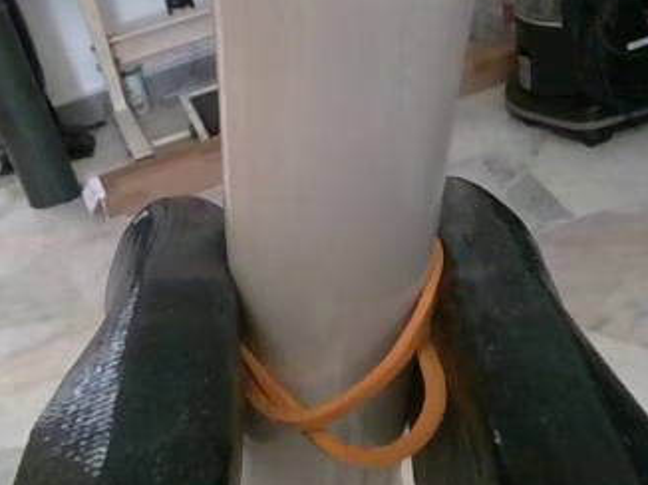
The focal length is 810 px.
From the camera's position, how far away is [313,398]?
3.03 inches

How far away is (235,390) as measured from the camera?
68 millimetres

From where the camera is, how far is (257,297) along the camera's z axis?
75 mm

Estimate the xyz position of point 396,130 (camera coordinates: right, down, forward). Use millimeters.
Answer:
(6, -10, 70)

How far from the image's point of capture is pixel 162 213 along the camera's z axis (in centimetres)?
10.3

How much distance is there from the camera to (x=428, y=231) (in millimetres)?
79

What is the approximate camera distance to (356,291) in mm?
73

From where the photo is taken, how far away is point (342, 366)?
76 mm

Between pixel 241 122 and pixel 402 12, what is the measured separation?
0.017 m

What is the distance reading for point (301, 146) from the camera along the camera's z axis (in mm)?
68

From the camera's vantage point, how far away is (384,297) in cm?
7.6

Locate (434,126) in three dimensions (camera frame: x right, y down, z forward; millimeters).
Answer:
(10, -11, 74)

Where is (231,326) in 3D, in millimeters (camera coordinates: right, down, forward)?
(-8, 7, 73)
